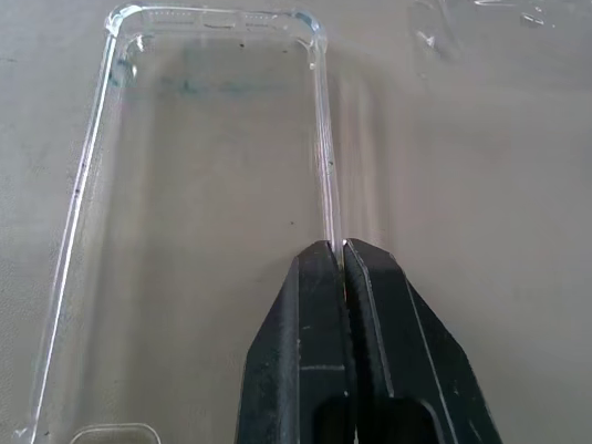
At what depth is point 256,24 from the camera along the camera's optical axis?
12.4cm

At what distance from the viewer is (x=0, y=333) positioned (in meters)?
0.086

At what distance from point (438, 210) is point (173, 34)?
0.278 feet

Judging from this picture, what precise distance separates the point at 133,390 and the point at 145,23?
9.6 cm

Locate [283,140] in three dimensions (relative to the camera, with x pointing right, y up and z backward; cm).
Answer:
(-0.3, 2.0, -10.9)

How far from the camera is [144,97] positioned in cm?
11.1

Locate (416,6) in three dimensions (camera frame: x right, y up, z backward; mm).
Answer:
(37, 66, -133)

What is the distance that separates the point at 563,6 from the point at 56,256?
0.535 feet

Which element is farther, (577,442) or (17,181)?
(17,181)

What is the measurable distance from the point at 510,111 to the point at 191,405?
10.7 centimetres

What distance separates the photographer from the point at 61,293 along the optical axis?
3.62 inches

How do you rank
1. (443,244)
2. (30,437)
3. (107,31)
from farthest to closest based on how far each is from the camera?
(107,31) → (443,244) → (30,437)

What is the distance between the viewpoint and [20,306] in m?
0.089

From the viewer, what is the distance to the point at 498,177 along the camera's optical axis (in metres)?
0.109

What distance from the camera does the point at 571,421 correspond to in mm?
84

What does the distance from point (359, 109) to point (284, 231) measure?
0.132ft

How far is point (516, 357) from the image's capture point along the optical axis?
0.089 m

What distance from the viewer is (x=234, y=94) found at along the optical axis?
4.45 inches

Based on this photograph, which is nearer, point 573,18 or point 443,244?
point 443,244

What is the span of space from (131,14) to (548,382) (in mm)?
138

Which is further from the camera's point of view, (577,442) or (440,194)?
(440,194)

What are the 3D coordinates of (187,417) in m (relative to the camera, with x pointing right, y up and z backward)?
(-0.020, -0.037, -0.081)

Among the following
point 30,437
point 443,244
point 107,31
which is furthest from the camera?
point 107,31
